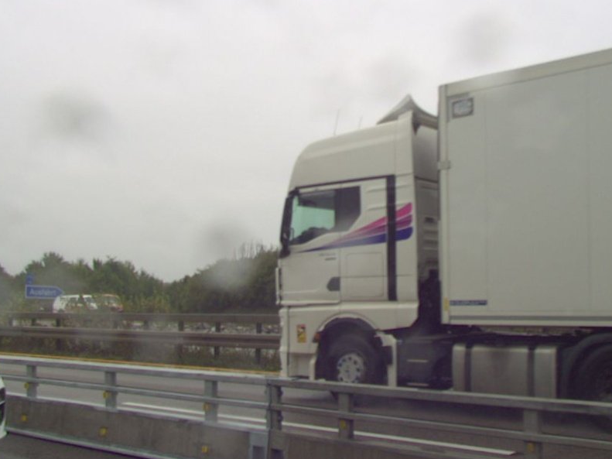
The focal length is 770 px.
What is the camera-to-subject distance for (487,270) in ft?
30.0

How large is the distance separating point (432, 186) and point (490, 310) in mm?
1699

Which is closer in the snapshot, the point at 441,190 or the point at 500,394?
the point at 500,394

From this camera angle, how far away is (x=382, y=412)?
9807 millimetres

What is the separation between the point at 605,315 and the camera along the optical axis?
8.08 meters

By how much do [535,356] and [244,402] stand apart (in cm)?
450

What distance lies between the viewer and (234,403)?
11.0m

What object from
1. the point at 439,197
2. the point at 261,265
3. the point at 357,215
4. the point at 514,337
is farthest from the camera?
the point at 261,265

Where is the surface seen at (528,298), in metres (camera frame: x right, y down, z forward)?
(2.54, 0.76, 8.75)

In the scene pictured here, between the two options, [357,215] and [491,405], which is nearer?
[491,405]

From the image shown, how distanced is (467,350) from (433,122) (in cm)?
281

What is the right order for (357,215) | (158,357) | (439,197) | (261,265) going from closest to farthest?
1. (439,197)
2. (357,215)
3. (158,357)
4. (261,265)

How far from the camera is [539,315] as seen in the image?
27.9ft

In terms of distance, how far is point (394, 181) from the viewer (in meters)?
10.0

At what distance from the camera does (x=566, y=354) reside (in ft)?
27.6

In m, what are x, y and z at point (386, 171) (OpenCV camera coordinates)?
(1.06, -0.74, 10.16)

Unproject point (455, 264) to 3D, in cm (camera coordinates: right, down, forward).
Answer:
(181, 41, 934)

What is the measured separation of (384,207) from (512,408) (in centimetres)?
293

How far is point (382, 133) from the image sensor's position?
1022cm

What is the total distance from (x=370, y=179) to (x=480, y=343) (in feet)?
8.65

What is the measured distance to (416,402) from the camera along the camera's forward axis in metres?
10.4

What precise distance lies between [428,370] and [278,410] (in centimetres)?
211

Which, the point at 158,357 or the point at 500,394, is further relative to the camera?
the point at 158,357
